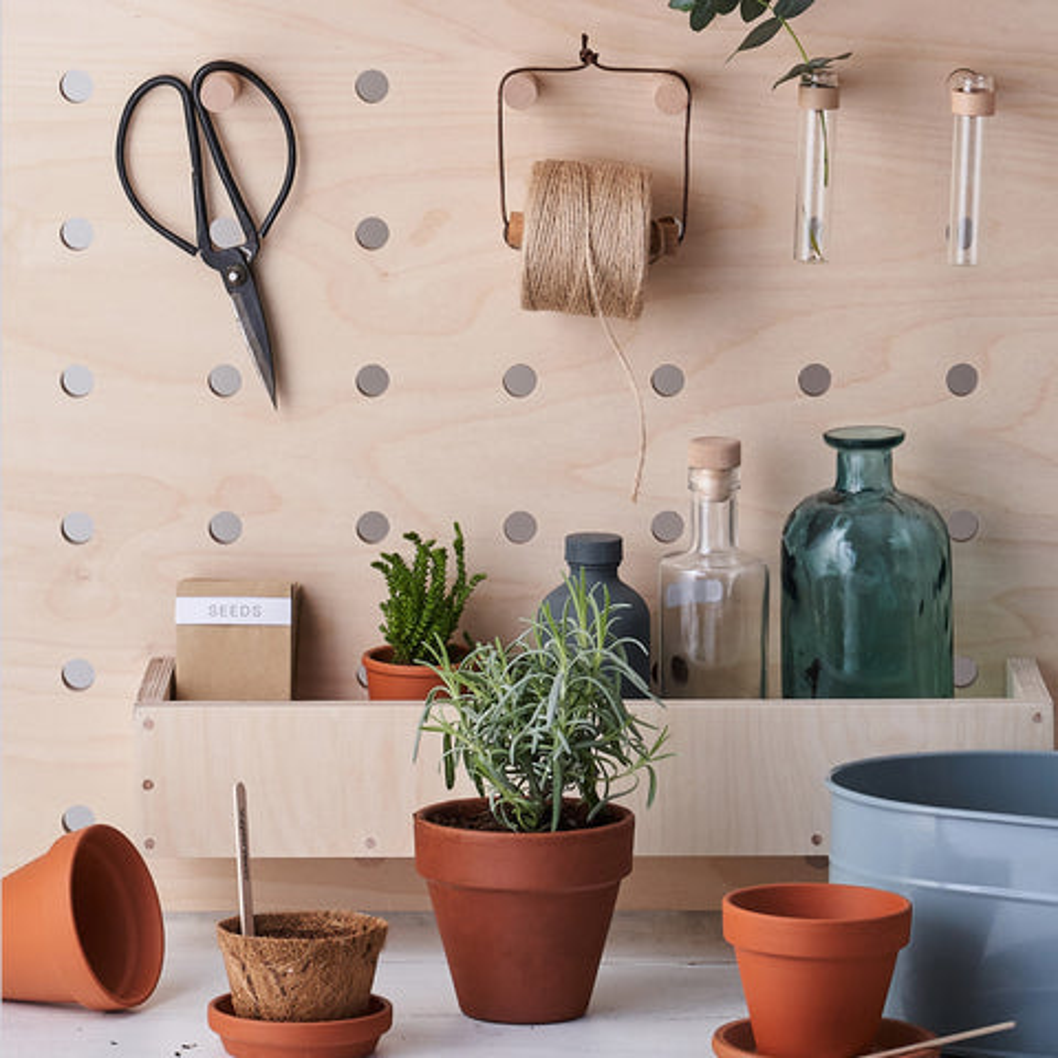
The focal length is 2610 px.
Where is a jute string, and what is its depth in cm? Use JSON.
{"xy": [589, 252], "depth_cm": 143.2}
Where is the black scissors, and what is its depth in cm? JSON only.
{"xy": [201, 214], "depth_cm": 148.8}
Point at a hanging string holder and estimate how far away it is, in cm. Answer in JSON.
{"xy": [664, 100], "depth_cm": 148.0}
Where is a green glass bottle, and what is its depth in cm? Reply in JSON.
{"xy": [867, 583], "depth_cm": 145.5}
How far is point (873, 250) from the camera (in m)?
1.497
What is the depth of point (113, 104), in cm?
149.1
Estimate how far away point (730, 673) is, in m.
1.482
